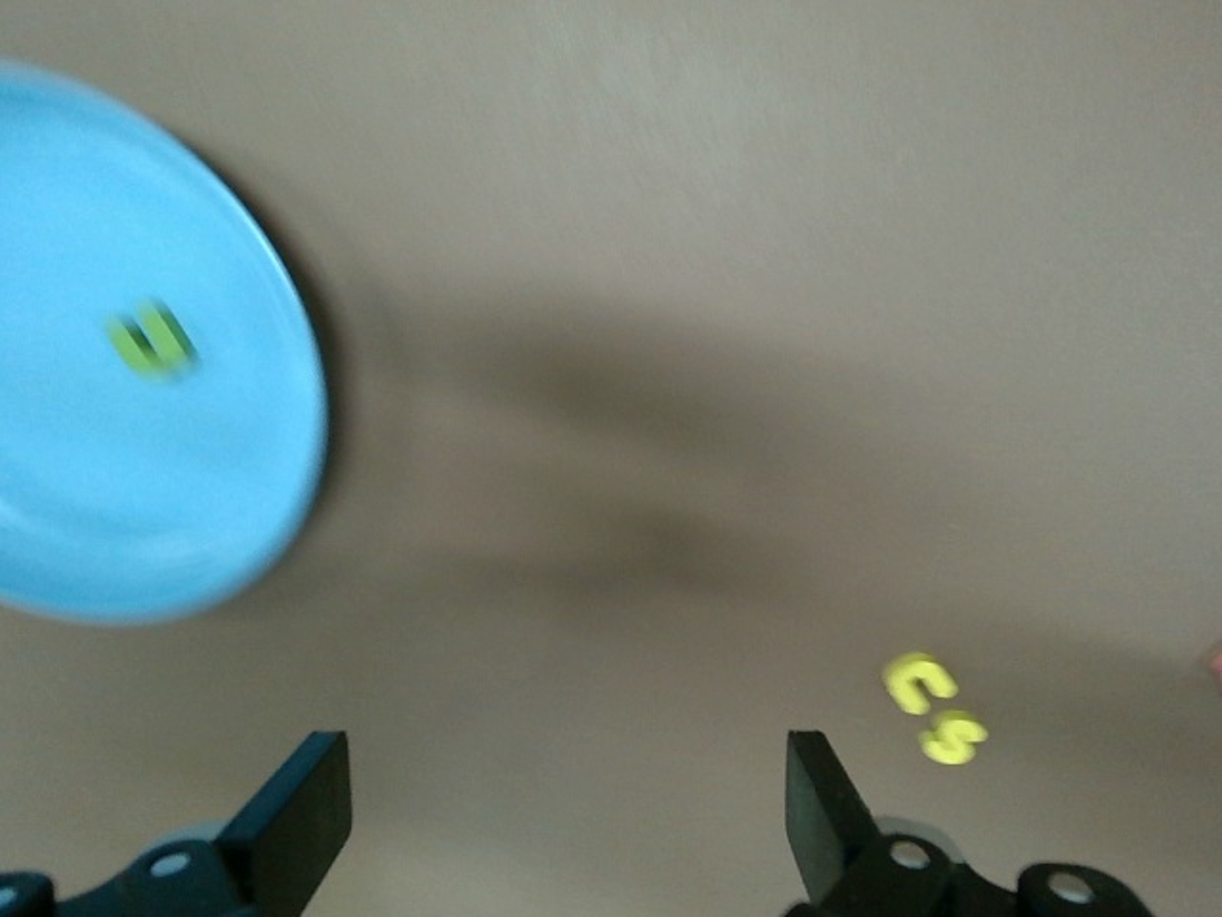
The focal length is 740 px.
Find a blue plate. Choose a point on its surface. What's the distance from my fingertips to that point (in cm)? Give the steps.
Where the fingertips would meet: at (570, 746), depth ≈ 16.4 cm
Blue plate: at (163, 392), depth ≈ 28.6 cm
Forward = object depth − fingertip depth = 28.6 − 16.4 = 12.2 cm
Right of the fingertips ≈ -16.7 cm
Down from the fingertips ≈ -9.1 cm
Total distance = √(forward² + right² + down²) = √(12.2² + (-16.7)² + (-9.1)²) = 22.6 cm
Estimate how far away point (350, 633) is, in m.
0.328
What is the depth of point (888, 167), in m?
0.265
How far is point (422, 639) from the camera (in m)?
0.328
